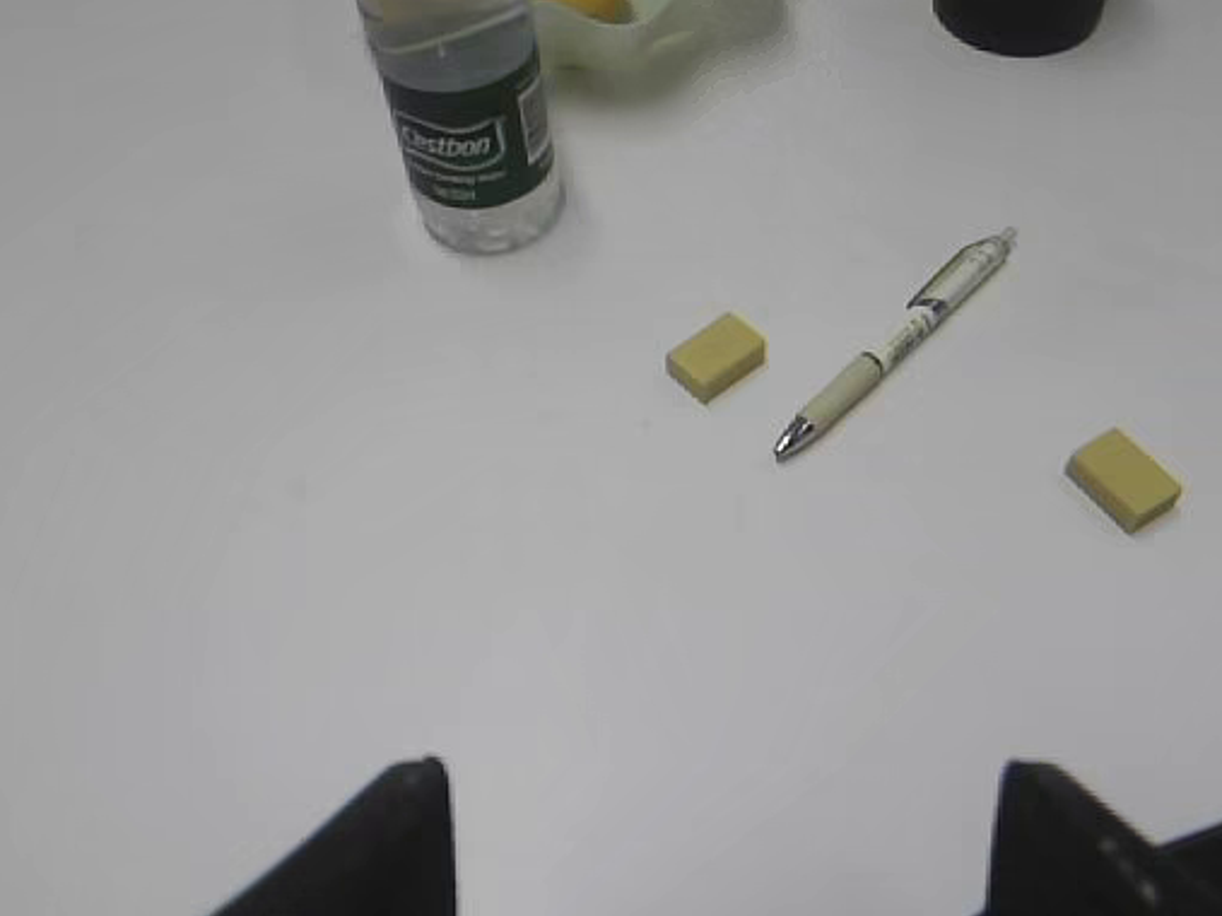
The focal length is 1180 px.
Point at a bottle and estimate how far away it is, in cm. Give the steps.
Pixel: (468, 116)
Edge pixels: (395, 128), (547, 105)
Span in pixels = √((547 − 395)² + (128 − 105)²) = 154 px
Real span ≈ 5.7 cm
Distance = focal length × real span / span in pixels = 1180 × 5.7 / 154 = 43.7 cm
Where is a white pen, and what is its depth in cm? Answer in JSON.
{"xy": [890, 348], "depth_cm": 44.1}
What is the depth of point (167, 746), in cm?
36.6
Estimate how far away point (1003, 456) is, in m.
0.421
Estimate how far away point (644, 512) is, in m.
0.410
